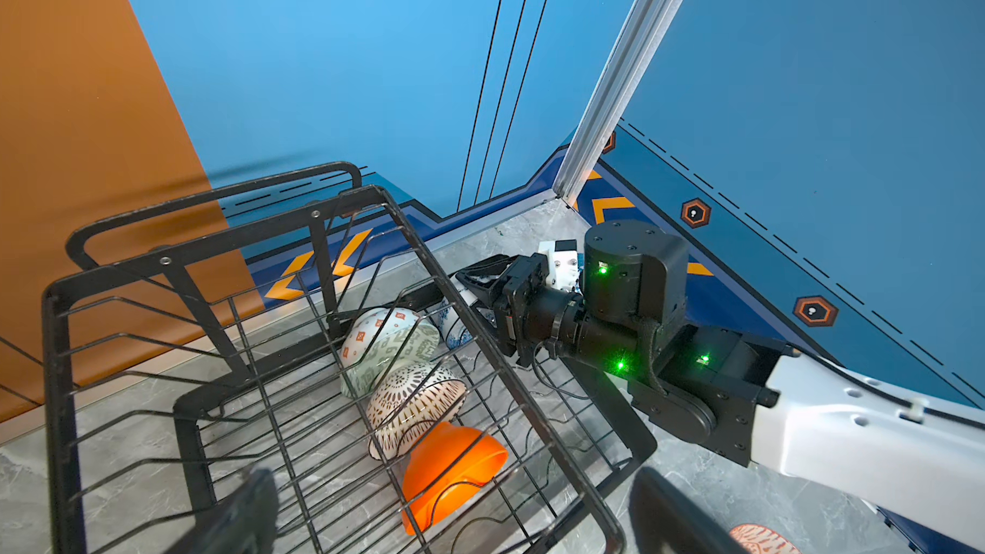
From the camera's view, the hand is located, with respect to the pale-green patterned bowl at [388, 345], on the right.
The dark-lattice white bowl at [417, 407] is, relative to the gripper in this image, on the left.
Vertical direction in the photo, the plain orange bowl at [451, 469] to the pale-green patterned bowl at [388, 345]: up.
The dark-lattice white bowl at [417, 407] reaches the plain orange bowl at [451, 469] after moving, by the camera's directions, 3.3 centimeters to the right, 5.1 centimeters down and 1.0 centimeters back.
